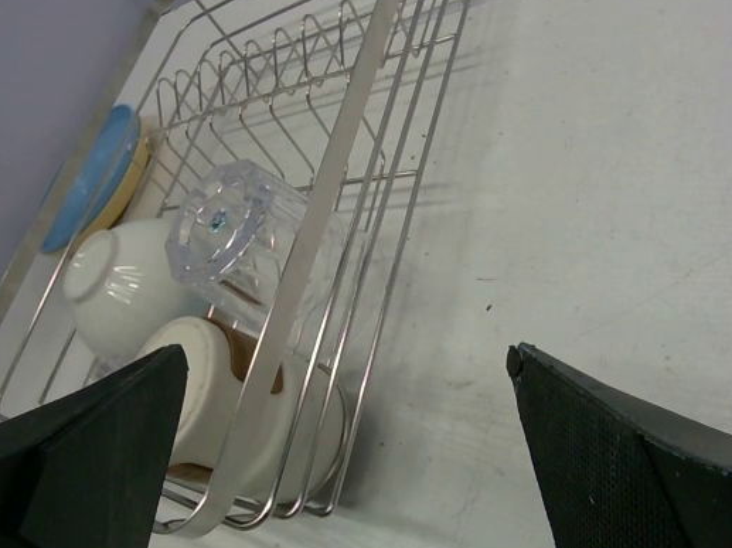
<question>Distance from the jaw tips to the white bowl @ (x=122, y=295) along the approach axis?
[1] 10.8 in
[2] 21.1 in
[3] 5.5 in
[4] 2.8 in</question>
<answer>3</answer>
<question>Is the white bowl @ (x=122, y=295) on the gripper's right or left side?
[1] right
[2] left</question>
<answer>2</answer>
